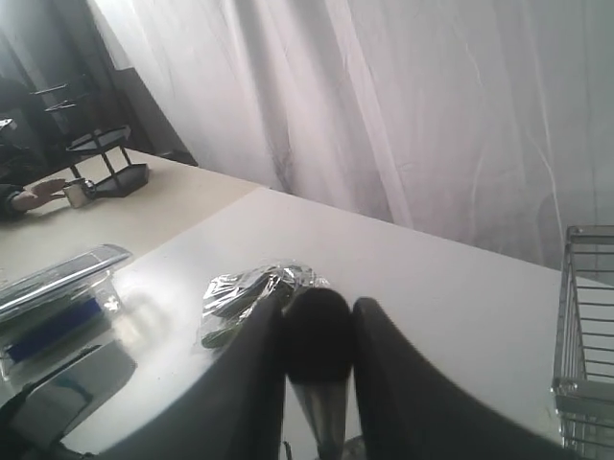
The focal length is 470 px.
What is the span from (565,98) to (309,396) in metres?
0.665

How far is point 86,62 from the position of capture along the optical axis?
7.226ft

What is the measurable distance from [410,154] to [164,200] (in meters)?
0.696

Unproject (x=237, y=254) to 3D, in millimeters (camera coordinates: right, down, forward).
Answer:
(-132, 88, 915)

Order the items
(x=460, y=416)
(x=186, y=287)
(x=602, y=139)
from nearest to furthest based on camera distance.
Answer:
(x=460, y=416) < (x=602, y=139) < (x=186, y=287)

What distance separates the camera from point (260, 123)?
138.9 cm

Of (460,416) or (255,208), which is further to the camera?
(255,208)

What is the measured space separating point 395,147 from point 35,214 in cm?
119.4

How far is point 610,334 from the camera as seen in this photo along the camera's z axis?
535mm

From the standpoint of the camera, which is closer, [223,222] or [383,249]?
[383,249]

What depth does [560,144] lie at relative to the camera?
2.238 feet

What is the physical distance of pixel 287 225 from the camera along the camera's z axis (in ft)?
3.172

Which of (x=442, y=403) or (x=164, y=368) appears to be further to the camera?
(x=164, y=368)

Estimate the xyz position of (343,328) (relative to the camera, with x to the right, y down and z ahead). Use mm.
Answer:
(9, 27, 109)

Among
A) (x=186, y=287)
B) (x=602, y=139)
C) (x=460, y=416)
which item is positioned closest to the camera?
(x=460, y=416)

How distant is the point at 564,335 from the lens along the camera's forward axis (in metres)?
0.299

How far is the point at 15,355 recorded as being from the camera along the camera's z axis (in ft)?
2.471

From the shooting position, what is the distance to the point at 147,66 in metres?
1.884

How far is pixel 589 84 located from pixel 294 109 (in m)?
0.721

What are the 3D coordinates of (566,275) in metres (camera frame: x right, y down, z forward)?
(0.189, 0.048, 0.346)

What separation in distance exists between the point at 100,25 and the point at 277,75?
125.4 cm

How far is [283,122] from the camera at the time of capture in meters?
1.279

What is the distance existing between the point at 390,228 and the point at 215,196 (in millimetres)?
541
